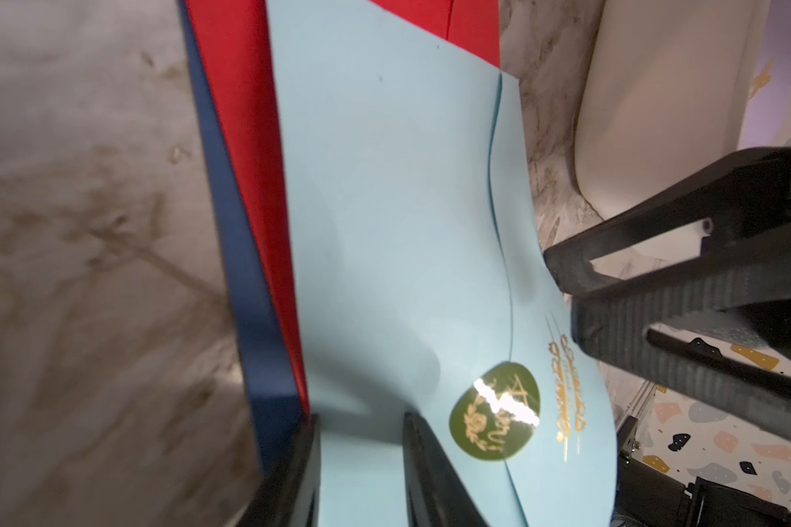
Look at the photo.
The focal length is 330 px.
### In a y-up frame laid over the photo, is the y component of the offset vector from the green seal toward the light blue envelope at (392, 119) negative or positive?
positive

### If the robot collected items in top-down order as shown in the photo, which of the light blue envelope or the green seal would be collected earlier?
the light blue envelope

